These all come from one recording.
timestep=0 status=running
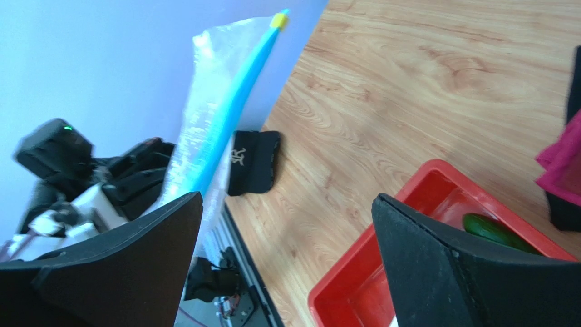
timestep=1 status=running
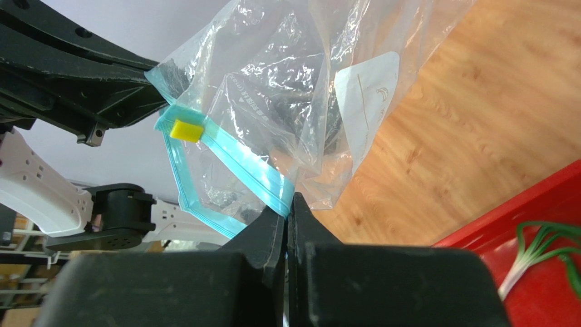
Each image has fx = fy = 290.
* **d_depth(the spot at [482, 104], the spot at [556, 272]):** 12 cm
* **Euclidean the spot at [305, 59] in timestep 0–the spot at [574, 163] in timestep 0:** 59 cm
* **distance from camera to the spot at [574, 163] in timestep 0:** 27 cm
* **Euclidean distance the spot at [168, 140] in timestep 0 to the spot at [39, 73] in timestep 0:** 30 cm
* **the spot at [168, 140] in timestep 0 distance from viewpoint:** 80 cm
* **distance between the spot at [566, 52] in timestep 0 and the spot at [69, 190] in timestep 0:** 64 cm
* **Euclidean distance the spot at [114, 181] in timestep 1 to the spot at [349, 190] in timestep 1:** 64 cm
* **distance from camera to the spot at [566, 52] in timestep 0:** 34 cm
